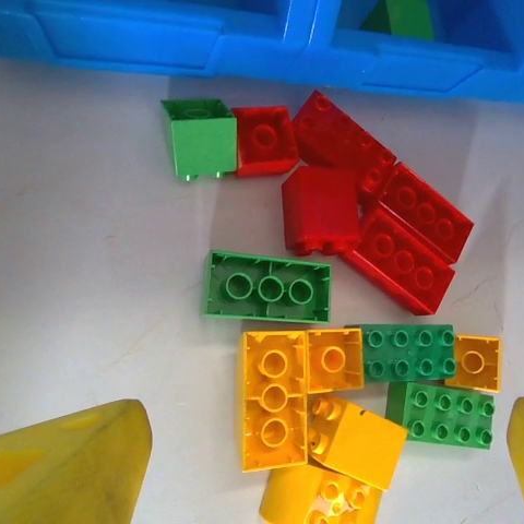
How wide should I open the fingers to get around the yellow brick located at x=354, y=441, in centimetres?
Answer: Best guess: 3.1 centimetres.
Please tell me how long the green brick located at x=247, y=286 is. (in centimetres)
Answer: Around 6.4 centimetres long.
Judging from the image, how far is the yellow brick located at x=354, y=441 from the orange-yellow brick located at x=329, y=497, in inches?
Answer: It's about 1.2 inches.
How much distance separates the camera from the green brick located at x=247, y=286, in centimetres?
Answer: I'd estimate 21.4 centimetres.
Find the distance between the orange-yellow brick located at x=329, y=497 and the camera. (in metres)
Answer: I'd estimate 0.209 metres.
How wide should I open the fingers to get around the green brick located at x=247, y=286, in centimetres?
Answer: 3.1 centimetres, roughly.
